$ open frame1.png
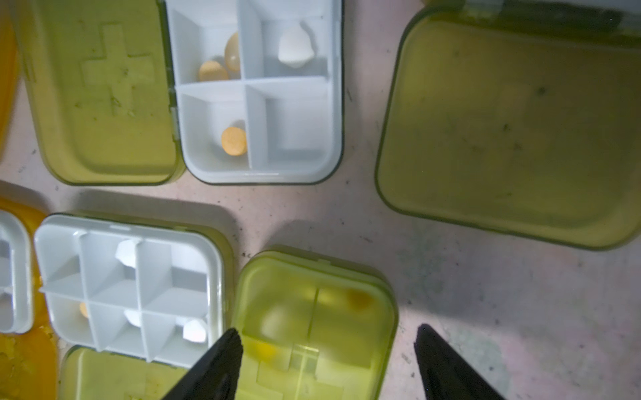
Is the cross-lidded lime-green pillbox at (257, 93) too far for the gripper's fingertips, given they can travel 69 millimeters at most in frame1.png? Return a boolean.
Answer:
True
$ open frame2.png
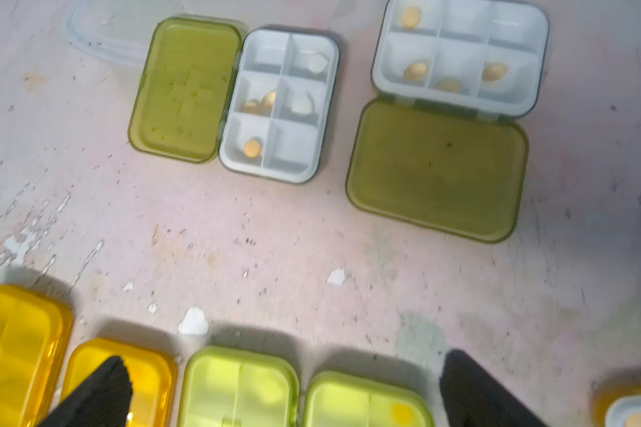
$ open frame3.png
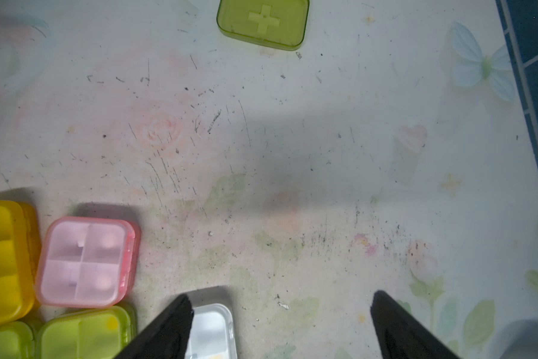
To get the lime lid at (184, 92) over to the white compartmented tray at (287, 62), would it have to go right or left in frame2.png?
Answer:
Right.
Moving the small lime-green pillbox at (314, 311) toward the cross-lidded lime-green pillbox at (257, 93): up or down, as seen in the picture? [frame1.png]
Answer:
Up.
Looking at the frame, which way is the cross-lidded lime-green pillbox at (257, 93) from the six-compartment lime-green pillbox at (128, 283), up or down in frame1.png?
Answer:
Up.
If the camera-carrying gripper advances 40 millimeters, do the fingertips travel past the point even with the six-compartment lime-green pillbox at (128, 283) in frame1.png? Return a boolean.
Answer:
True
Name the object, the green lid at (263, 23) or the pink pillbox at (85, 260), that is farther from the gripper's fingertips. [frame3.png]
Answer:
The green lid.
